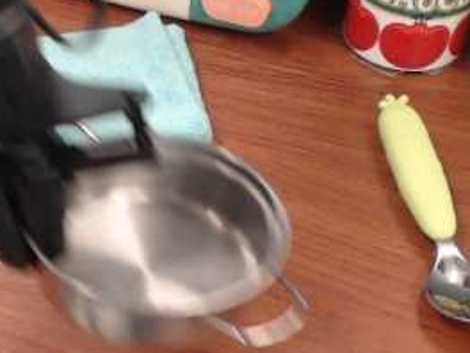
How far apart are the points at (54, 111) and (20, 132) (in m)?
0.014
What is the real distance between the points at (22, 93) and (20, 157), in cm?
3.6
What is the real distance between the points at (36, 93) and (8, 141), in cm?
1.9
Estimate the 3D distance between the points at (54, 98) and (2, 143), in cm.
2.6
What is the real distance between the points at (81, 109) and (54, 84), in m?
0.019
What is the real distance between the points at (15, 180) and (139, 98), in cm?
5.6
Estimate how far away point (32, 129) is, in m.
0.363
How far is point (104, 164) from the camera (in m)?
0.385
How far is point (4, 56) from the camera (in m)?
0.341
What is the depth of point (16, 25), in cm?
33.3
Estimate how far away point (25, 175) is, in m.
0.386
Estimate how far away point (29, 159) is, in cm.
38.2
